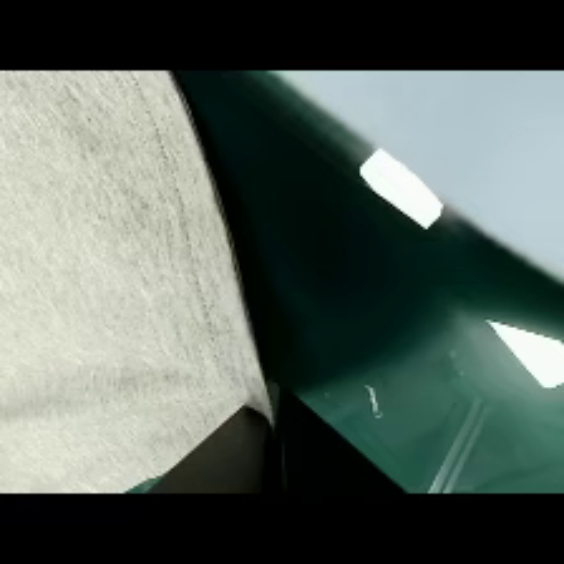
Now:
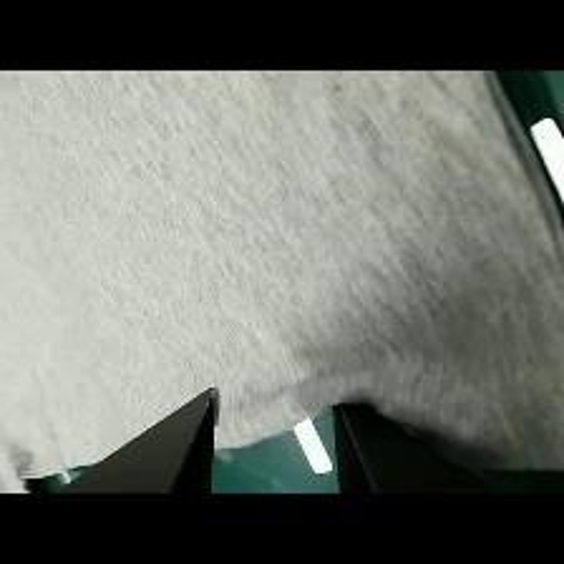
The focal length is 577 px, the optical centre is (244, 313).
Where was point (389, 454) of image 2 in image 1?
on the gripper
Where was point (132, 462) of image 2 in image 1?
on the gripper
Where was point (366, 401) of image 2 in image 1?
on the gripper
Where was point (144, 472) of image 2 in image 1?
on the gripper
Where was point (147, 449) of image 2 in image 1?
on the gripper
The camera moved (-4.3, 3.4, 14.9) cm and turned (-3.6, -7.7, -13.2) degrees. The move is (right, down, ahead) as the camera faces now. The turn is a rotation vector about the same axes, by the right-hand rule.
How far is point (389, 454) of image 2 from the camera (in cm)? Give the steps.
Match in image 1: it moves with the camera, so can't triangulate
Depth by eye: about 12.1 cm
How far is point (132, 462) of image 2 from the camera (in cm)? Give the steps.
Match in image 1: it moves with the camera, so can't triangulate
Depth by eye: about 11.8 cm
